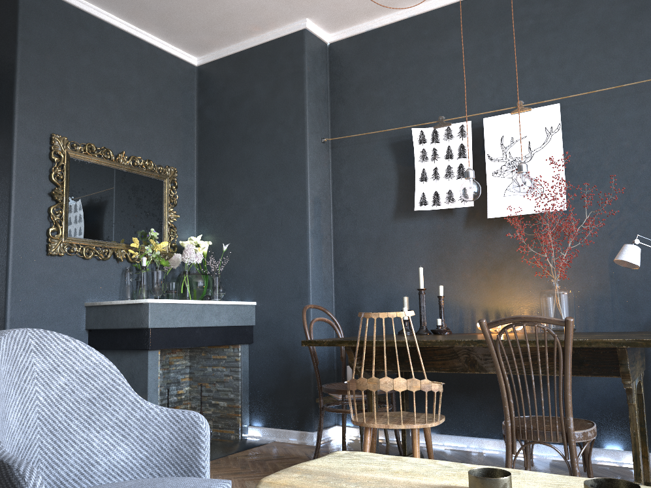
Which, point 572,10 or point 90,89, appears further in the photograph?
point 90,89

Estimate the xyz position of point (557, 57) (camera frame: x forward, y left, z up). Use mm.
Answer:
(3563, -1419, 1136)

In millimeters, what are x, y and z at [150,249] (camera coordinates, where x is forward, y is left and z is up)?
(4161, 1260, -43)

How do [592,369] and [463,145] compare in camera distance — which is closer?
[592,369]

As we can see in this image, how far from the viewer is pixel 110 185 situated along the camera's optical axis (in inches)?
157

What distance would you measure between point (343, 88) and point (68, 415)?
11.3ft

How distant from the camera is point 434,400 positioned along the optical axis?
8.10 feet

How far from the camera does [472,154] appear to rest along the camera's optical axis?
12.4 feet

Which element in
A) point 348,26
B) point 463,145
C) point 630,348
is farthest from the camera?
point 348,26

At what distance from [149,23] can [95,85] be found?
66cm

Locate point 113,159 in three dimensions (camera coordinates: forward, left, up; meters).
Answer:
(4.01, 1.46, 0.58)

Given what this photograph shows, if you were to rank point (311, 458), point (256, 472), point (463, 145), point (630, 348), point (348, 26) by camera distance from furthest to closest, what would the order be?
point (348, 26) → point (463, 145) → point (311, 458) → point (256, 472) → point (630, 348)

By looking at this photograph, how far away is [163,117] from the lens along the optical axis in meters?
4.48

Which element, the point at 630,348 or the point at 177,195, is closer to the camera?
the point at 630,348

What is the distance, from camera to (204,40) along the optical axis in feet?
14.8

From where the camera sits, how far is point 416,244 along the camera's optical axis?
394 centimetres

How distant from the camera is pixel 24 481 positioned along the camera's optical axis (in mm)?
997

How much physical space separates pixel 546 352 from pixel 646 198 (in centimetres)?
167

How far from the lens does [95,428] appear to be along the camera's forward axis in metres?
1.51

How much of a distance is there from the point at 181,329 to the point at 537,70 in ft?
9.01

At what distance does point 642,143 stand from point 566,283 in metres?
0.89

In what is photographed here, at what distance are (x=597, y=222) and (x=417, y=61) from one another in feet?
5.40

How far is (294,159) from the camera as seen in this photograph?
4.20m
